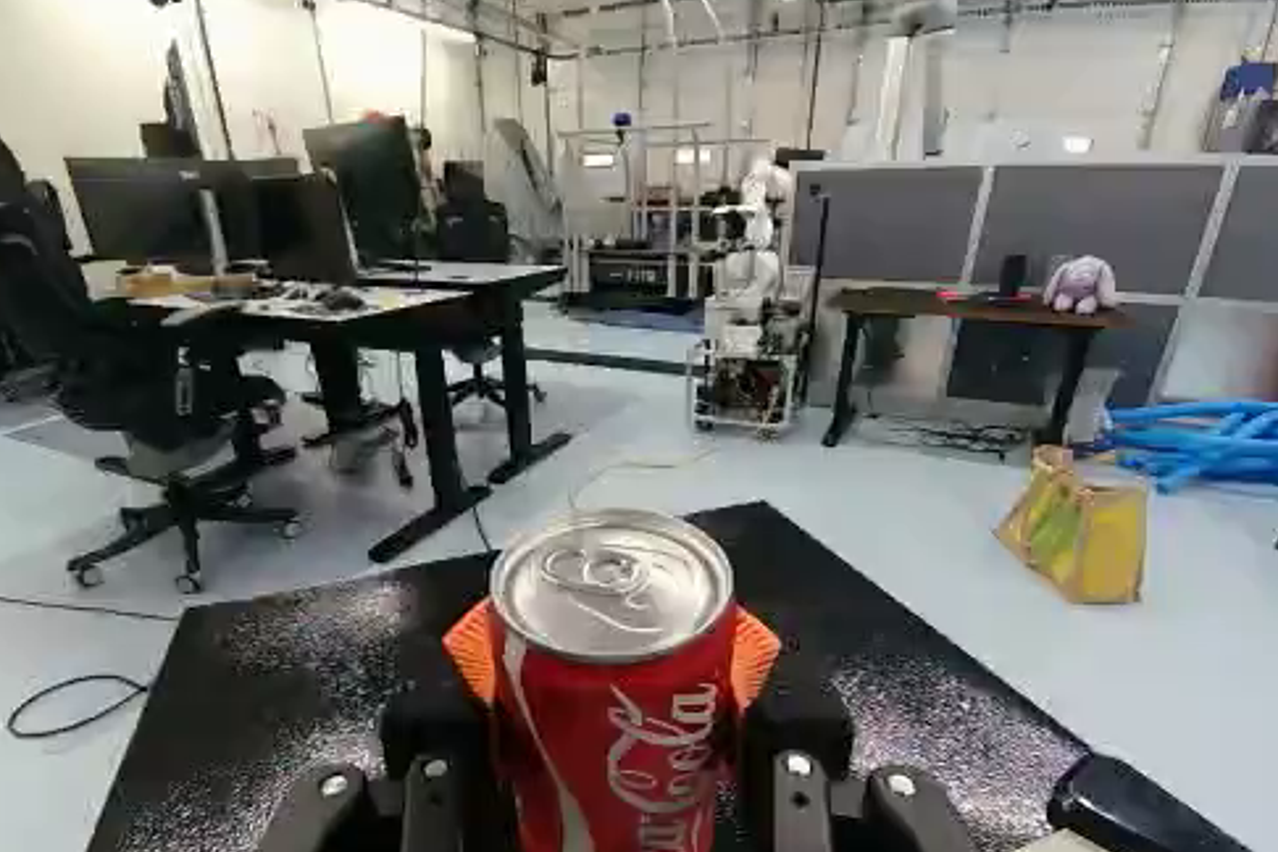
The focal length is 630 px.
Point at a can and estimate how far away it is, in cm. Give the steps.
Position in the image: (616, 598)
Opposite edges: (498, 720), (727, 720)
Apparent size = 727 − 498 = 229 px
Actual size ≈ 5.1 cm
Distance from the camera = focal length × actual size ÷ apparent size = 630 × 5.1 ÷ 229 = 14.0 cm
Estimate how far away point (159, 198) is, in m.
2.23
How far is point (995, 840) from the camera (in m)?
0.28
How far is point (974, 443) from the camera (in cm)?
288.9
